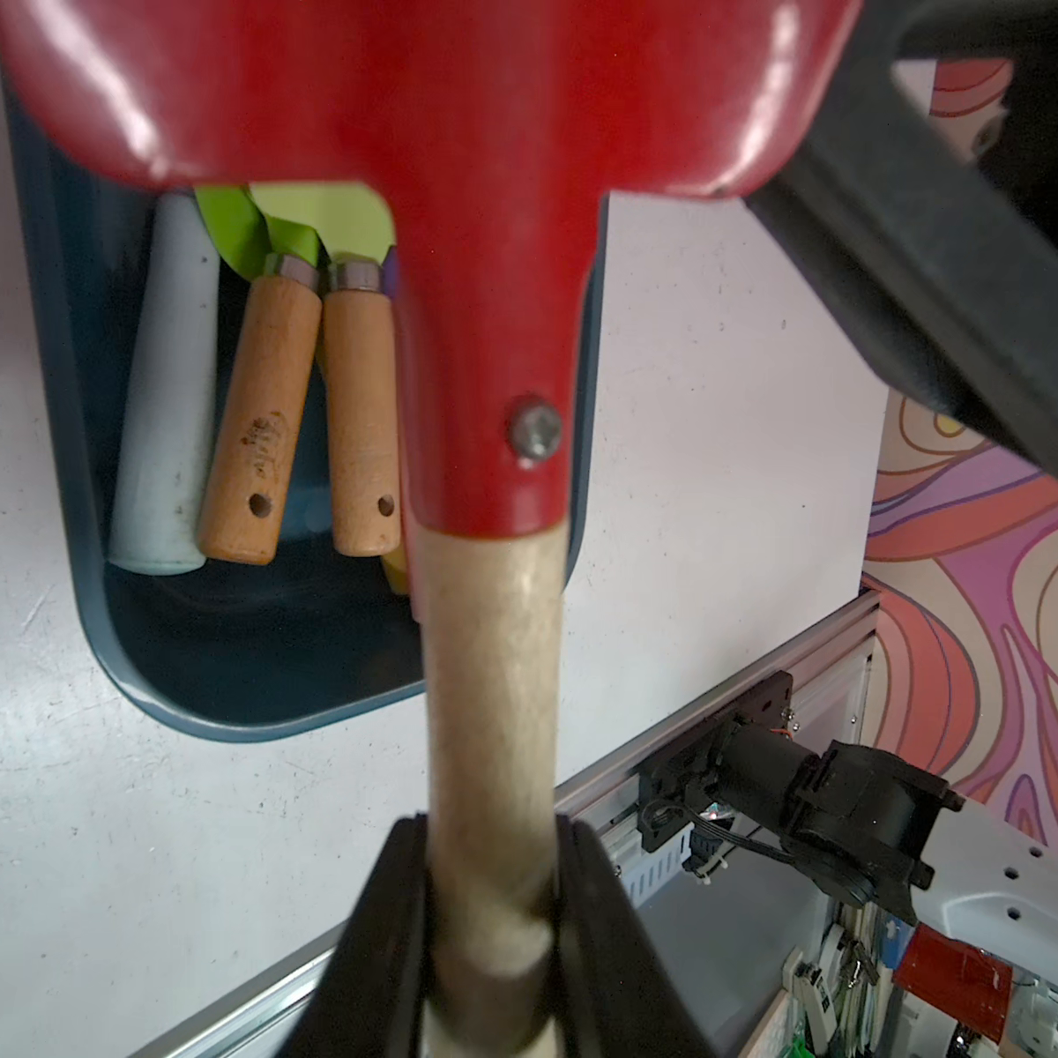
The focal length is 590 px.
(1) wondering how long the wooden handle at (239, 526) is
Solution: 79 millimeters
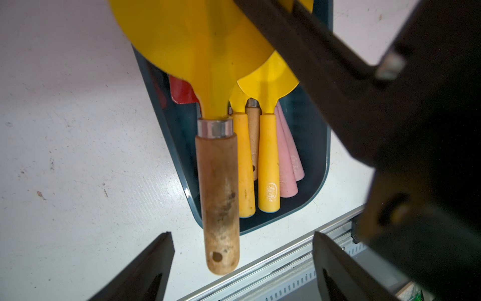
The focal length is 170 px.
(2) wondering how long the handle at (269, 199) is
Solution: 98 millimeters
